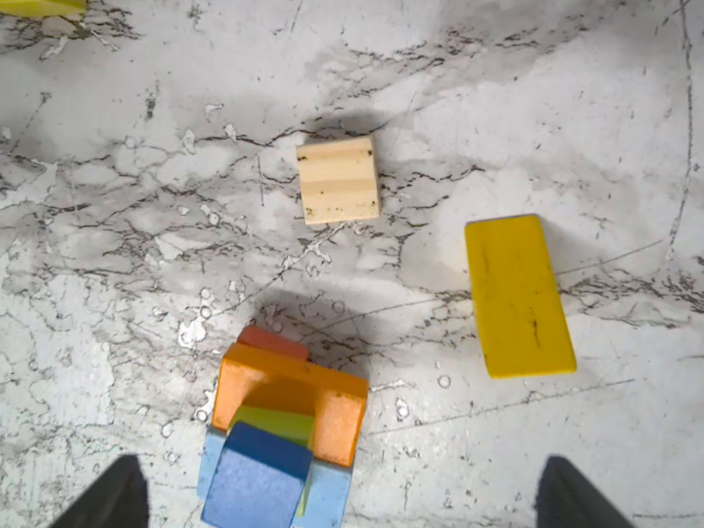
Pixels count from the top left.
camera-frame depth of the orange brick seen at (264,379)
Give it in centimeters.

roughly 20.1 cm

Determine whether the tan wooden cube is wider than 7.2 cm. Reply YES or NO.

NO

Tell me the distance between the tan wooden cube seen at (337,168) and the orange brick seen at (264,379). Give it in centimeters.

roughly 8.1 cm

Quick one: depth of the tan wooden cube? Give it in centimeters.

roughly 19.9 cm

